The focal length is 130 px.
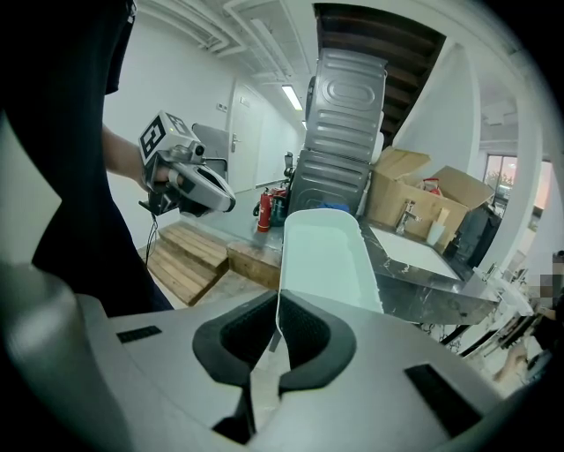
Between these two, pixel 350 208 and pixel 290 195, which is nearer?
pixel 350 208

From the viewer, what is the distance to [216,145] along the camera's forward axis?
1.589 meters

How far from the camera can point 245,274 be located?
122.5 cm

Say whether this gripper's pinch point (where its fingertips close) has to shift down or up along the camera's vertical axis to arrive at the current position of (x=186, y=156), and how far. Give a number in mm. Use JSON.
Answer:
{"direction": "up", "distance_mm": 162}

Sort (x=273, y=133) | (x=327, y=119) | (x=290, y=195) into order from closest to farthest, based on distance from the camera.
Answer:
1. (x=327, y=119)
2. (x=290, y=195)
3. (x=273, y=133)

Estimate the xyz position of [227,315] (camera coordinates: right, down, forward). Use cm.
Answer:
(-3.1, 5.2, 6.4)

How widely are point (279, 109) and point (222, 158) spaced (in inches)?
111.30

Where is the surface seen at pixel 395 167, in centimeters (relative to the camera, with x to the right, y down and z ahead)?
(70.4, -35.0, 64.7)

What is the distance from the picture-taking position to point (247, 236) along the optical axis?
4.540ft

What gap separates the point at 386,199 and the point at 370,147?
0.375m

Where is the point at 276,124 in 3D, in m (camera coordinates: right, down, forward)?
(-0.169, -2.821, 3.272)

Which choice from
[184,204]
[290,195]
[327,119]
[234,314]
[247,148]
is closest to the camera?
[234,314]

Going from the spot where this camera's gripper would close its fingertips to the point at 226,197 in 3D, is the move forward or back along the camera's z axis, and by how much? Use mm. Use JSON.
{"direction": "forward", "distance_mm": 72}

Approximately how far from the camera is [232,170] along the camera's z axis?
2.357 m

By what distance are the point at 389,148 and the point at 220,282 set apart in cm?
188.4

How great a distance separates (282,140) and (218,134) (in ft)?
9.615

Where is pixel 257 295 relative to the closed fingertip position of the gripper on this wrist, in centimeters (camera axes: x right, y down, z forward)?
(-1.2, 0.4, -1.0)

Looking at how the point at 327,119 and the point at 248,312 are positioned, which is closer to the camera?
the point at 248,312

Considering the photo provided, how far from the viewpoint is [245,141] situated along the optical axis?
7.959 ft

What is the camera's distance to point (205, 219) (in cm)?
154.3

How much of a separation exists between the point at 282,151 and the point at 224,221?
3.629 meters

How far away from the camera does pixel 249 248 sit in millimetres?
1193

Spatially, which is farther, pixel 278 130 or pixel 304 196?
pixel 278 130

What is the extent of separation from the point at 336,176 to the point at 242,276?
47.40 inches

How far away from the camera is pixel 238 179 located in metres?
2.607

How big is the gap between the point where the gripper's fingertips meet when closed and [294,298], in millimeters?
24

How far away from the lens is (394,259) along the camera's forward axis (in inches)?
12.53
